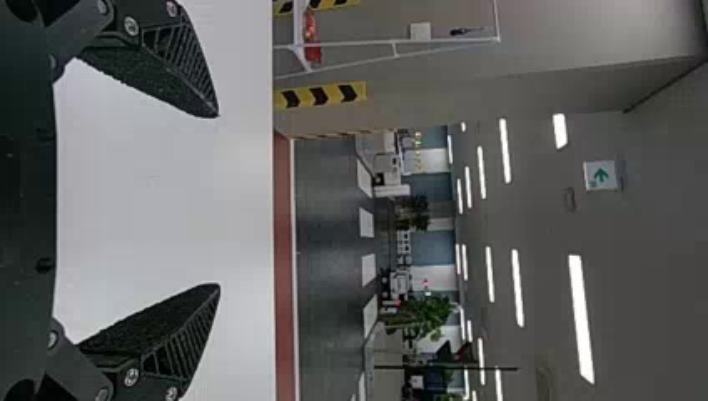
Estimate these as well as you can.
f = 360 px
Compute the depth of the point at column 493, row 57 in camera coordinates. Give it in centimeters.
212.6 centimeters
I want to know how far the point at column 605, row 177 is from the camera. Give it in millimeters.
2811 millimeters
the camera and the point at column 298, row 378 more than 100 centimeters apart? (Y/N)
Y
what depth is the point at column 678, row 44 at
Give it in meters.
1.966 meters
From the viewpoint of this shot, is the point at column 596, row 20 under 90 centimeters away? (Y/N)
N
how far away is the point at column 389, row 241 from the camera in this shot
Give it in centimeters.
1026.6 centimeters
